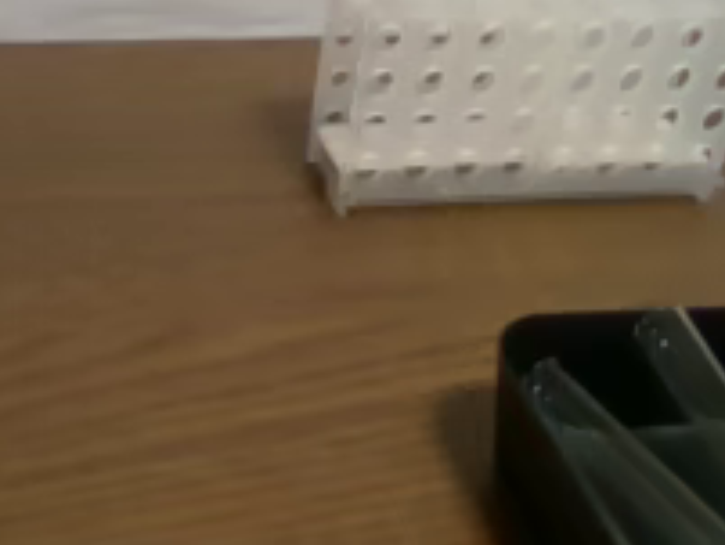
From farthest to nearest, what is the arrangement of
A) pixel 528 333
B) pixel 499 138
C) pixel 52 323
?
pixel 499 138 > pixel 52 323 > pixel 528 333

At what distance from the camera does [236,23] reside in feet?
2.11

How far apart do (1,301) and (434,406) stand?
6.24 inches

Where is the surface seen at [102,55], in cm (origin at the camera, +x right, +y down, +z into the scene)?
(-13.8, -11.6, 60.7)

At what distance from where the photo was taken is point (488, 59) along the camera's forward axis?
0.49 meters

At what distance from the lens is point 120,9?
2.022ft

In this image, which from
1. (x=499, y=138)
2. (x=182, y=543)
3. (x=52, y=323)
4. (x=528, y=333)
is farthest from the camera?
(x=499, y=138)

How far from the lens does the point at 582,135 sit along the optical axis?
52.6 cm

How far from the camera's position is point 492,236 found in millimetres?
507

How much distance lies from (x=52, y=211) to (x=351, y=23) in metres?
0.14

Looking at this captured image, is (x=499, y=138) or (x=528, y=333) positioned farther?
(x=499, y=138)

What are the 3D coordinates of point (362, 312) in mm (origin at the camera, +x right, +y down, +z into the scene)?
(-2, 14, 447)

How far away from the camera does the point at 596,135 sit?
528 millimetres

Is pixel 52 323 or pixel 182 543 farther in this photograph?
pixel 52 323

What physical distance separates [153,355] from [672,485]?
17.0 cm

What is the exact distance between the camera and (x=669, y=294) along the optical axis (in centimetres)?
48.9

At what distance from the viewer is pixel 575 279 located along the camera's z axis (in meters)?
0.49

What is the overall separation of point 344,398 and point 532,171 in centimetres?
17.0

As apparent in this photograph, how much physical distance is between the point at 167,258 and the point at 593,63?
19.5cm

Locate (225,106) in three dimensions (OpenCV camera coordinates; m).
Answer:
(-0.069, -0.082, 0.576)

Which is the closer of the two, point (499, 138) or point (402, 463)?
point (402, 463)

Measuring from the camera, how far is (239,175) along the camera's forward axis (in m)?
0.52

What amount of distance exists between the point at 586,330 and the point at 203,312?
13.4cm
